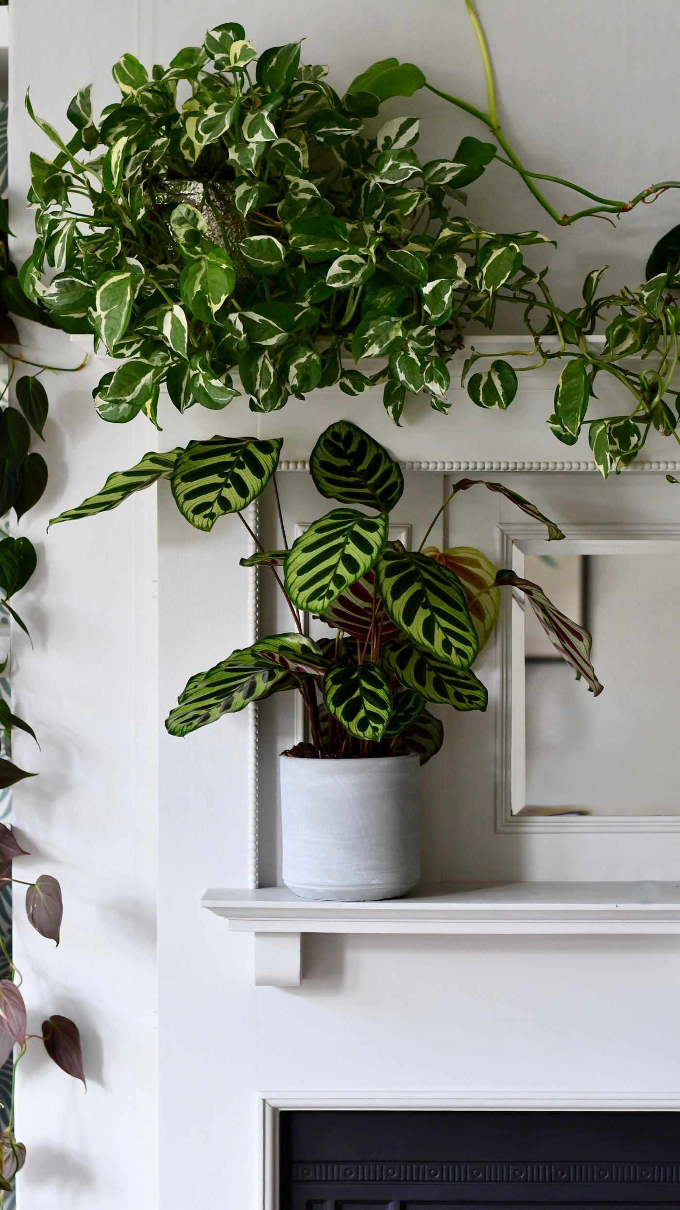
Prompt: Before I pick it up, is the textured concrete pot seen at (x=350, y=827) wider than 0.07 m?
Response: Yep.

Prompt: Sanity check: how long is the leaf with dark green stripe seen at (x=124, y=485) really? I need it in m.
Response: 0.15

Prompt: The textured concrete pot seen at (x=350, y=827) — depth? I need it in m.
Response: 1.21

